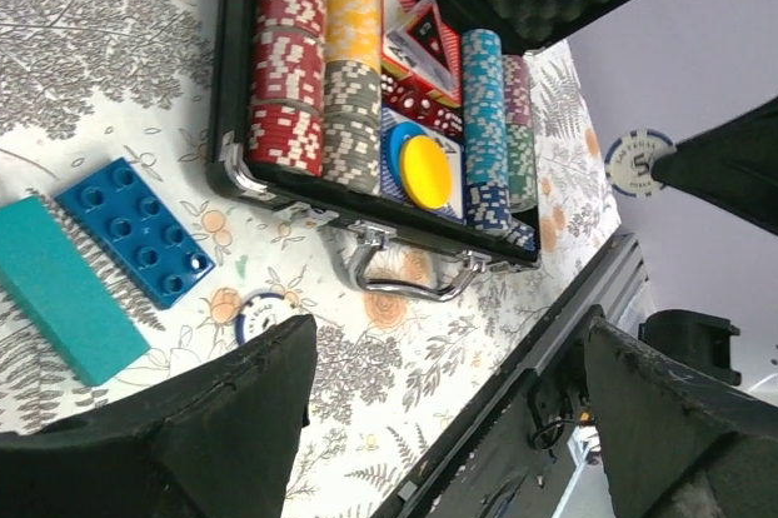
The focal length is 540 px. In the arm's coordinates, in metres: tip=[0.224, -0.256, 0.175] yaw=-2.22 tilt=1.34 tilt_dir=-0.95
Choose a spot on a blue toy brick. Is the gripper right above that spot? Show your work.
Blue toy brick: at (21, 247)
Where the gripper would land: (165, 369)
Offset right in the image: about -0.066 m
Offset up in the image: about 0.038 m
Image right, in the arm's axes = (cos(yaw), sin(yaw)) = (cos(-2.22), sin(-2.22)) = (-0.605, -0.797)
Image up, in the arm's axes = (-sin(yaw), cos(yaw)) = (0.797, -0.605)
Move = offset right * image right + offset up * image up = -0.066 * (-0.605, -0.797) + 0.038 * (0.797, -0.605) = (0.070, 0.030) m
Target = tip + move = (0.224, -0.256) + (0.070, 0.030) = (0.294, -0.226) m
Distance to move = sqrt(0.070^2 + 0.030^2) = 0.076 m
Lined up (within 0.02 m)? 0.076 >= 0.02, so no
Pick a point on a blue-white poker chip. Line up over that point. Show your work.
Blue-white poker chip: at (629, 157)
Where the gripper would land: (165, 369)
Offset right in the image: about 0.153 m
Offset up in the image: about 0.120 m
Image right, in the arm's axes = (cos(yaw), sin(yaw)) = (cos(-2.22), sin(-2.22)) = (-0.605, -0.797)
Image up, in the arm's axes = (-sin(yaw), cos(yaw)) = (0.797, -0.605)
Move = offset right * image right + offset up * image up = 0.153 * (-0.605, -0.797) + 0.120 * (0.797, -0.605) = (0.003, -0.195) m
Target = tip + move = (0.224, -0.256) + (0.003, -0.195) = (0.227, -0.451) m
Distance to move = sqrt(0.003^2 + (-0.195)^2) = 0.195 m
Lined up before the move (within 0.02 m)? 0.195 >= 0.02, so no
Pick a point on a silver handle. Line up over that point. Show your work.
Silver handle: at (372, 235)
Where the gripper would land: (165, 369)
Offset right in the image: about 0.093 m
Offset up in the image: about 0.087 m
Image right, in the arm's axes = (cos(yaw), sin(yaw)) = (cos(-2.22), sin(-2.22)) = (-0.605, -0.797)
Image up, in the arm's axes = (-sin(yaw), cos(yaw)) = (0.797, -0.605)
Move = offset right * image right + offset up * image up = 0.093 * (-0.605, -0.797) + 0.087 * (0.797, -0.605) = (0.013, -0.127) m
Target = tip + move = (0.224, -0.256) + (0.013, -0.127) = (0.237, -0.383) m
Distance to move = sqrt(0.013^2 + (-0.127)^2) = 0.128 m
Lined up before the move (within 0.02 m)? 0.128 >= 0.02, so no
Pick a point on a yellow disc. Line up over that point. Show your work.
Yellow disc: at (423, 159)
Where the gripper would land: (165, 369)
Offset right in the image: about 0.125 m
Offset up in the image: about 0.149 m
Image right, in the arm's axes = (cos(yaw), sin(yaw)) = (cos(-2.22), sin(-2.22)) = (-0.605, -0.797)
Image up, in the arm's axes = (-sin(yaw), cos(yaw)) = (0.797, -0.605)
Move = offset right * image right + offset up * image up = 0.125 * (-0.605, -0.797) + 0.149 * (0.797, -0.605) = (0.043, -0.190) m
Target = tip + move = (0.224, -0.256) + (0.043, -0.190) = (0.267, -0.446) m
Distance to move = sqrt(0.043^2 + (-0.190)^2) = 0.195 m
Lined up before the move (within 0.02 m)? 0.195 >= 0.02, so no
